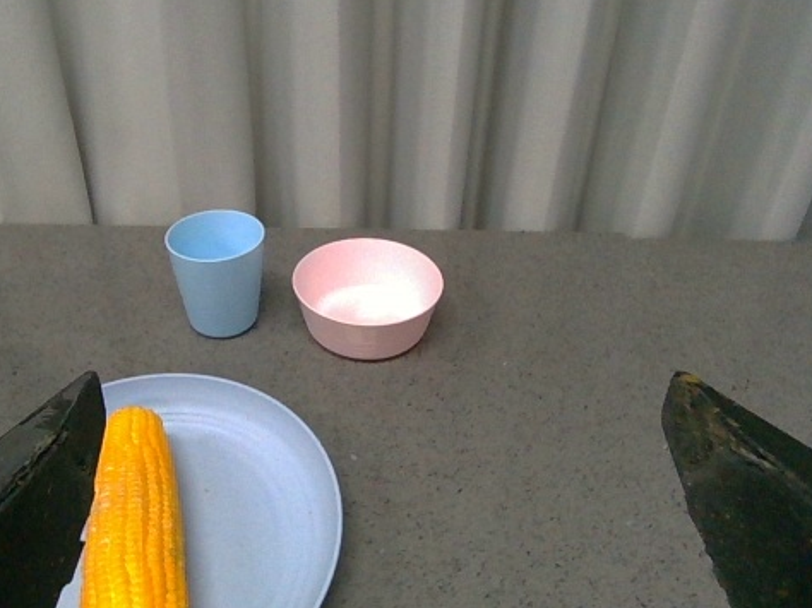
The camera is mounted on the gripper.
wrist cam: the corn at <132, 586> above or below the jaws' center line, how far
I need it in mm. A rough figure will do. Answer in JSON. Positive means down.
Answer:
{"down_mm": 229}
On which side, left or right, of the fingers is the corn at <132, 586>? Answer in JSON.
Answer:
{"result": "left"}
how far forward along the gripper's axis is the corn at <132, 586> relative to the finger tips
I need it in mm. A rough figure will do. Answer in JSON.
Answer:
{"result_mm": 115}
